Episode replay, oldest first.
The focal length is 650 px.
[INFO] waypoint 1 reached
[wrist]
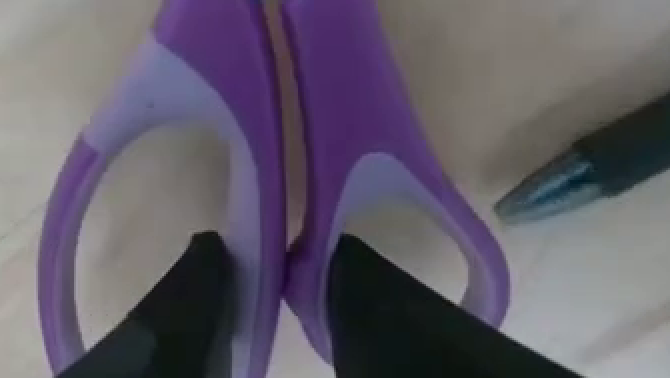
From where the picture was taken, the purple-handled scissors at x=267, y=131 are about 9.0 cm away.
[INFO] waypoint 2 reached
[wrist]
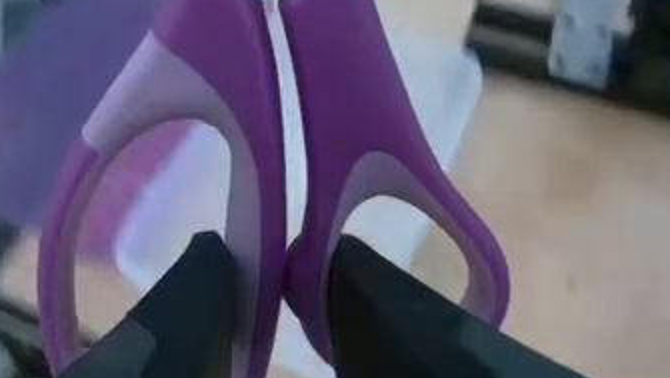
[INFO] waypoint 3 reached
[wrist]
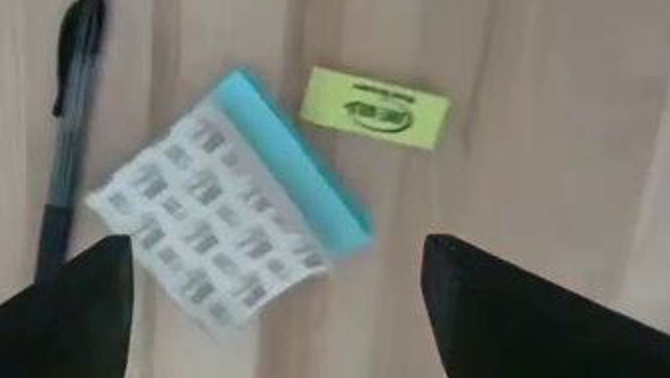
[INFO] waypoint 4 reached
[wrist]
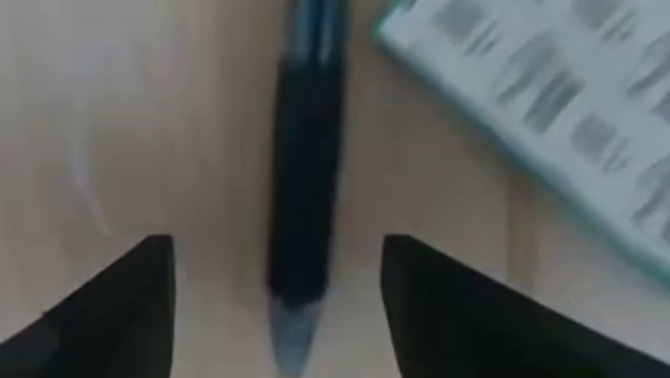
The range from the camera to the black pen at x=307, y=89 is 10.2 cm.
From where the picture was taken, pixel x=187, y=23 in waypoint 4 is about 10.3 cm away.
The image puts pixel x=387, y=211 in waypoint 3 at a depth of 25.3 cm.
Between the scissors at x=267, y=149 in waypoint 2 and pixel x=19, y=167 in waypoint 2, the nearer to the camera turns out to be the scissors at x=267, y=149 in waypoint 2.
